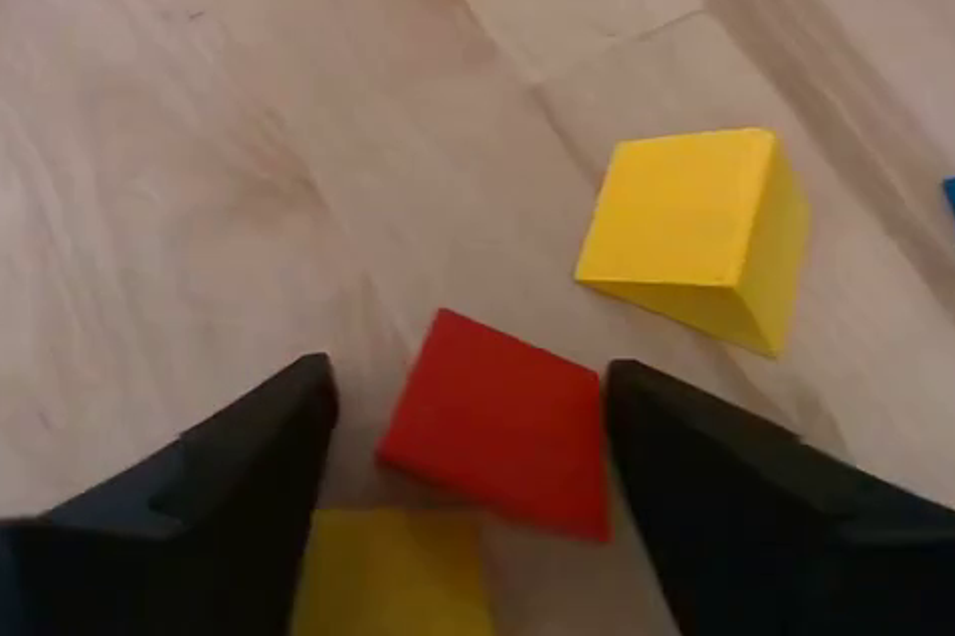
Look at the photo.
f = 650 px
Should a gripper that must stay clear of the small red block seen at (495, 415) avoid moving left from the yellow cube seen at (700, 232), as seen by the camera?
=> yes
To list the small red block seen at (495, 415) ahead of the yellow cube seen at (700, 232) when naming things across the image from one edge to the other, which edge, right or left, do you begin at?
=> left
